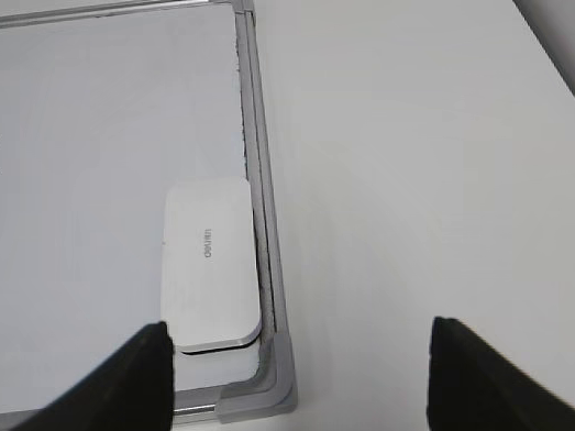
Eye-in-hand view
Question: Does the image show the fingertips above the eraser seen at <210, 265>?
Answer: no

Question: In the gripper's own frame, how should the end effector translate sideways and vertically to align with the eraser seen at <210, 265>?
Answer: left: 5.6 cm, down: 9.2 cm

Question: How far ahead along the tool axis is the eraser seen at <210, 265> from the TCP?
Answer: 23.0 cm

